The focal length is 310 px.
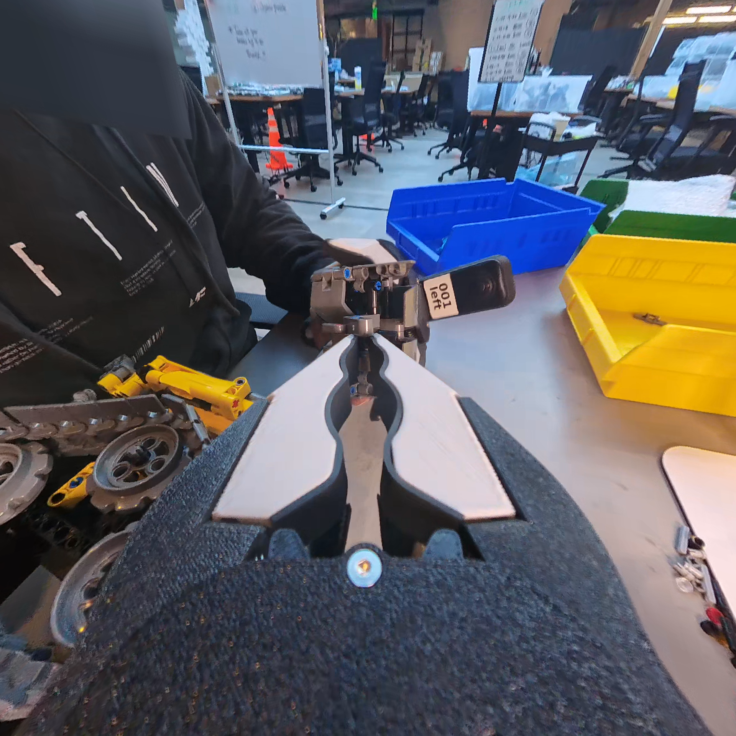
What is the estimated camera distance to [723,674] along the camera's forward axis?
0.581ft

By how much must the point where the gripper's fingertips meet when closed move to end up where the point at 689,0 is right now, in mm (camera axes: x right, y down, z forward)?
(4478, -5093, 4144)

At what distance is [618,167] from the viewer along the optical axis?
3.429m

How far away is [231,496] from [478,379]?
1.075 ft

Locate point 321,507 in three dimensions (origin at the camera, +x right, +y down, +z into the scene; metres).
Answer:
(-0.010, 0.031, 0.069)

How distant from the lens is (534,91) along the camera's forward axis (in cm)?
218.4

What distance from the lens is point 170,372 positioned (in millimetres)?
165

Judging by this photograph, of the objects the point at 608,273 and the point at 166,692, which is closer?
the point at 166,692

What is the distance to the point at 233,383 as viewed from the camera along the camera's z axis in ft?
0.530

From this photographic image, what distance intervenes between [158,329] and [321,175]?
4348 millimetres

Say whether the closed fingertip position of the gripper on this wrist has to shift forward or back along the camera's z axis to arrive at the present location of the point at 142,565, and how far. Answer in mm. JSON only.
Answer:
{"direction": "back", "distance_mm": 97}

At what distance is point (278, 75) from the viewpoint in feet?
7.841

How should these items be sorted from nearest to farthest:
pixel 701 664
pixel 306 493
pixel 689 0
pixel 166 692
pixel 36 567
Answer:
pixel 166 692 < pixel 306 493 < pixel 701 664 < pixel 36 567 < pixel 689 0

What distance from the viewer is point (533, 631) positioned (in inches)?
1.76

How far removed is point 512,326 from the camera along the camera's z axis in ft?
1.411

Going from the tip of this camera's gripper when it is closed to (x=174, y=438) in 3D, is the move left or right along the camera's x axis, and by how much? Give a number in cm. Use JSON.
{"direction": "left", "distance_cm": 8.4}

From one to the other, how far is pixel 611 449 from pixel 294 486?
33.0 centimetres

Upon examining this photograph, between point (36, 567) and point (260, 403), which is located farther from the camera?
point (36, 567)

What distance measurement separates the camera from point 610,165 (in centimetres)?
378.4

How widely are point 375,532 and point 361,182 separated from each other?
4302 mm

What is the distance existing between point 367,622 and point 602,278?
1.738 feet

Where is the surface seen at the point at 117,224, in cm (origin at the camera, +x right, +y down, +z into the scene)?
(-19.9, -11.4, 24.5)

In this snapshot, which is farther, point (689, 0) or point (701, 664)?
point (689, 0)

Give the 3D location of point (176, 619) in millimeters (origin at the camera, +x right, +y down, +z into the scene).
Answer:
(-28, 37, 45)

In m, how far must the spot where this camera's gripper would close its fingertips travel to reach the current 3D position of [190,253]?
0.259

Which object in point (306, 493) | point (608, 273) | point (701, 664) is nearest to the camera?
point (306, 493)

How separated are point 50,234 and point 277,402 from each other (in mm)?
239
